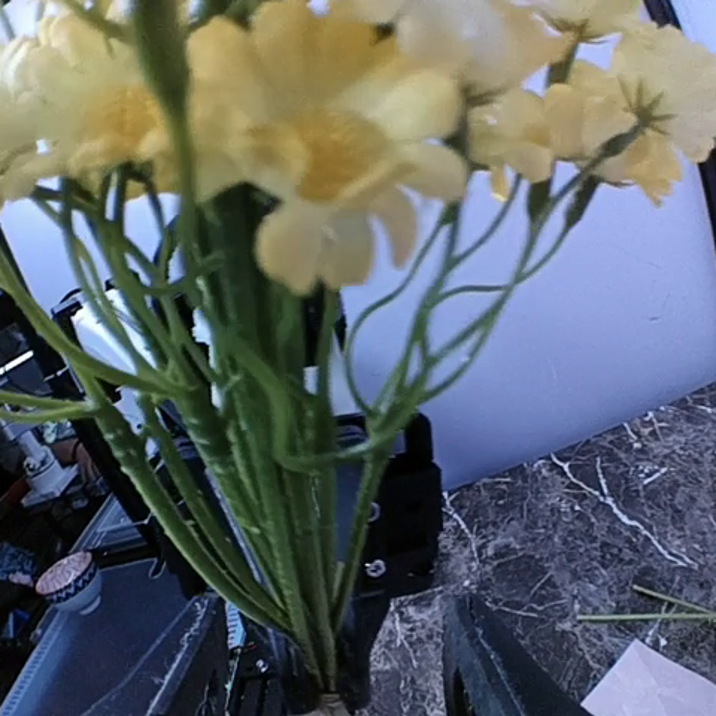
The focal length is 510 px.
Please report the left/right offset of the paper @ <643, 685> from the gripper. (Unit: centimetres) Right: 25 cm.
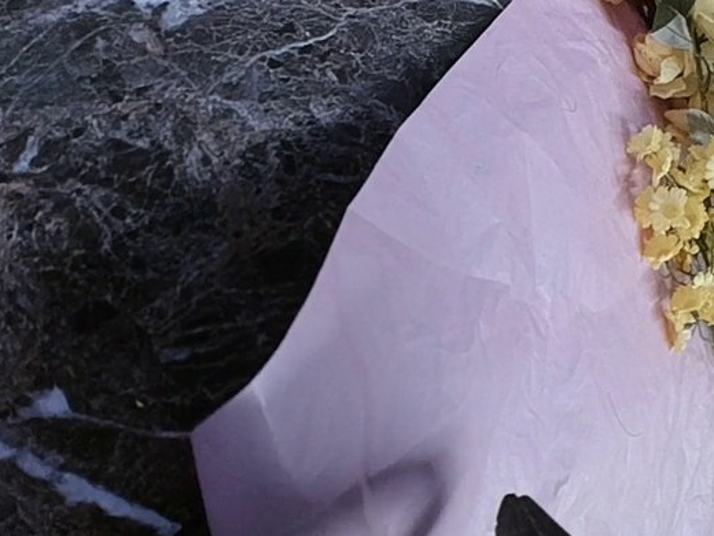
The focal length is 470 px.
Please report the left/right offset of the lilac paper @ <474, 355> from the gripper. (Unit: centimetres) Right: 3 cm.
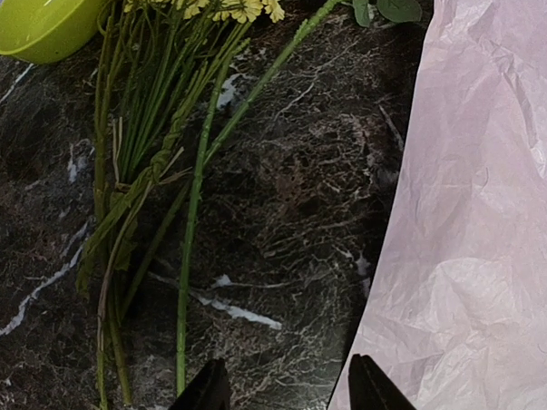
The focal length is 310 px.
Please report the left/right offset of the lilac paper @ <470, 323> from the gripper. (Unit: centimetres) Right: 11 cm.
